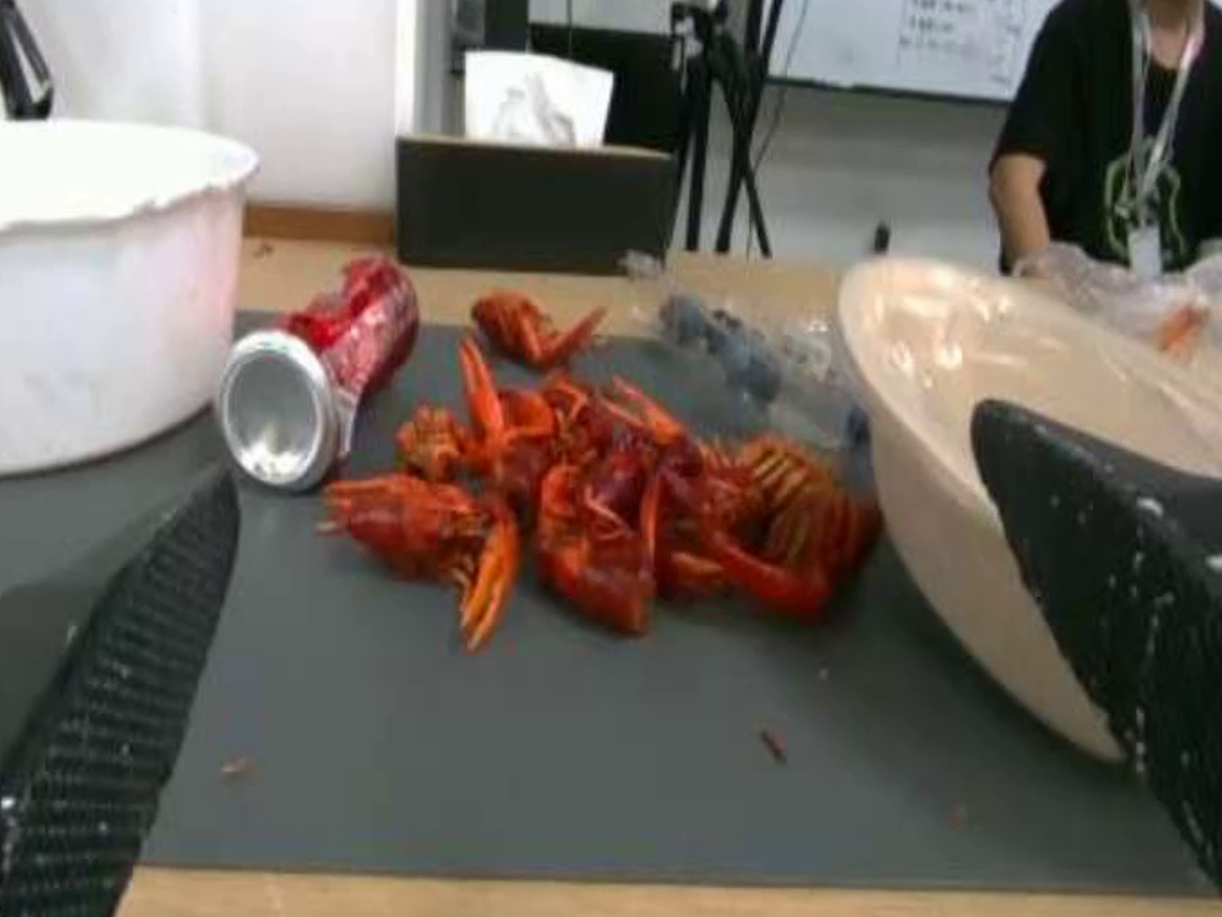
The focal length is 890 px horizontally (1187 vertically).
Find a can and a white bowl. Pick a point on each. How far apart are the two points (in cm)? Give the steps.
Can: pixel (299, 375), depth ≈ 37.7 cm
White bowl: pixel (0, 299), depth ≈ 35.1 cm
Difference across the image ≈ 11.5 cm
Depth difference = 37.7 - 35.1 = 2.6 cm
Distance = √(difference across the image² + depth difference²) = √(11.5² + 2.6²) = 11.8 cm
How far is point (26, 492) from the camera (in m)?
0.38
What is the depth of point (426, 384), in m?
0.51
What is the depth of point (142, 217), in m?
0.37
